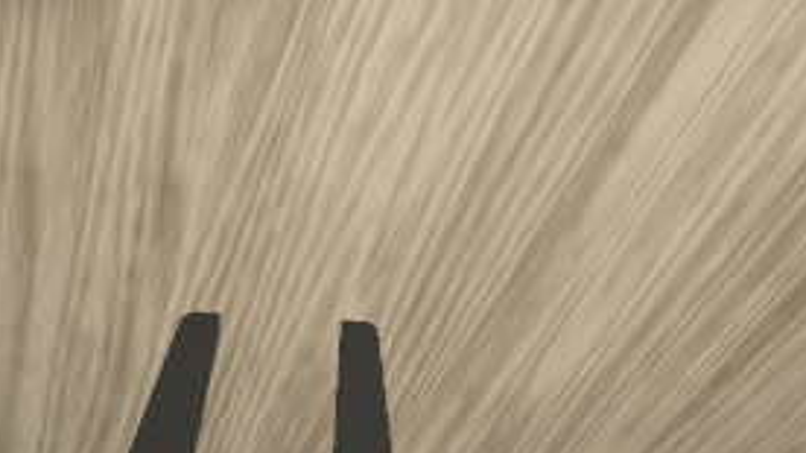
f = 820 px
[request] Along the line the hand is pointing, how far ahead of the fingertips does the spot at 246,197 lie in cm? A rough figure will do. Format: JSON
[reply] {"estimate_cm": 14}
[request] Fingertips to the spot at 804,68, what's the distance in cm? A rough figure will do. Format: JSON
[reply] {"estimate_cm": 21}
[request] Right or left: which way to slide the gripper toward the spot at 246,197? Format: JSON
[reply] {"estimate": "left"}
